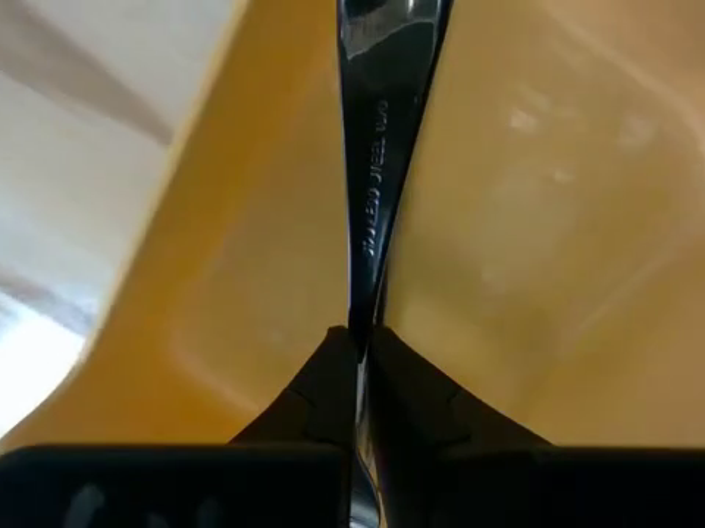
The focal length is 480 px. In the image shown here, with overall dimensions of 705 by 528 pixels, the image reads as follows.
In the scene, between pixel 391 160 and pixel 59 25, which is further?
pixel 59 25

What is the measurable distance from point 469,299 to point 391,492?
8.5 centimetres

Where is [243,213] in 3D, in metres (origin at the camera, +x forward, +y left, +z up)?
(0.156, 0.036, 0.017)

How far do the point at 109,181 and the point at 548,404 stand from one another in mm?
167

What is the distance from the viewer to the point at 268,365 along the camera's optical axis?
18.4cm

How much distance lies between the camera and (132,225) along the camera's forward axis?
16.6 cm

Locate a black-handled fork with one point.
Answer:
[372,175]

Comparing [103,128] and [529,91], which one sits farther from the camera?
[103,128]

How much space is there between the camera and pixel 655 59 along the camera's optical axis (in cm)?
11.8

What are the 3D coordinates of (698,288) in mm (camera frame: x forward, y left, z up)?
(130, -91, -6)

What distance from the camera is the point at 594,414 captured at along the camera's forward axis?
0.156m

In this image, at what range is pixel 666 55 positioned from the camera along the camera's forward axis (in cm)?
11.7

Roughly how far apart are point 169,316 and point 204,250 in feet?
0.118

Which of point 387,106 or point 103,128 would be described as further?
point 103,128

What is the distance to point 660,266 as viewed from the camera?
13.5 cm

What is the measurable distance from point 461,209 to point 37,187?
0.150 meters

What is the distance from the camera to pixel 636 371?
0.145m

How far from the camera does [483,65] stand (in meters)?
0.125
